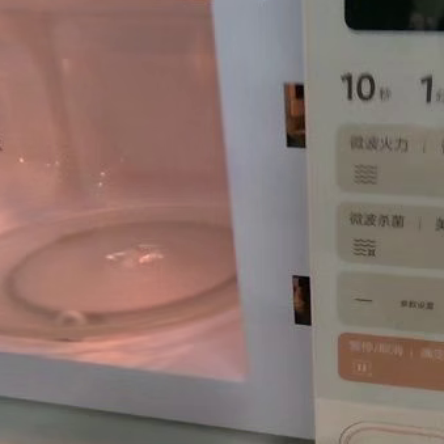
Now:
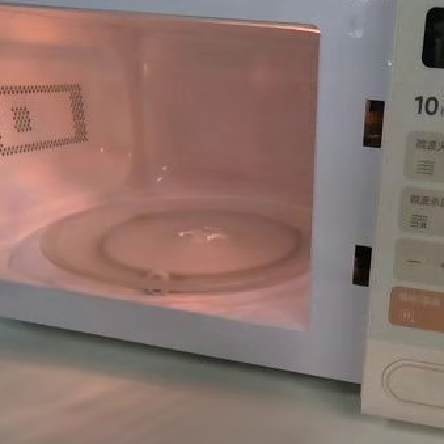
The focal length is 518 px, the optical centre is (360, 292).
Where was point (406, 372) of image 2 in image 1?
[369, 436]
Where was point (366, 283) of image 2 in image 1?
[310, 324]
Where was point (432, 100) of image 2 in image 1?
[366, 78]
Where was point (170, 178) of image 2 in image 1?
[110, 186]
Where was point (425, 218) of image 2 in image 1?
[372, 243]
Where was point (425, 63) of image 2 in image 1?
[350, 25]
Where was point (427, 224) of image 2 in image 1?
[376, 251]
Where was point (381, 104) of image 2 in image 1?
[301, 89]
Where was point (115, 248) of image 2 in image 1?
[27, 281]
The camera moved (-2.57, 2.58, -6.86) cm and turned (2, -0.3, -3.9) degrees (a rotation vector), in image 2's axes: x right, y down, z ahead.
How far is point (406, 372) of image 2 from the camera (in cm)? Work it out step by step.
Match in image 1: (369, 436)
Lens distortion: small
With the camera's turn undone = (369, 436) rotated by (-2, 0.3, 3.9) degrees = (361, 456)
Disparity in y = 456 − 372 = 84 px
Pixels from centre = 456 − 292 = 164 px
Depth = (focal length × move down − pixels from centre × move ahead) ÷ disparity = (518 × 2.58 − 164 × (-6.86)) ÷ 84 = (1336.44 − (-1125.04)) ÷ 84 = 2461.48 ÷ 84 = 29.3 cm
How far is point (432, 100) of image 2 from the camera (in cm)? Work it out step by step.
Match in image 1: (366, 78)
Lens distortion: small
With the camera's turn undone = (366, 78) rotated by (-2, 0.3, 3.9) degrees = (382, 100)
Disparity in x = 382 − 432 = -50 px
Pixels from centre = 382 − 360 = 22 px
Depth = (focal length × move right − pixels from centre × move ahead) ÷ disparity = (518 × (-2.57) − 22 × (-6.86)) ÷ (-50) = (-1331.26 − (-150.92)) ÷ (-50) = -1180.34 ÷ (-50) = 23.6 cm
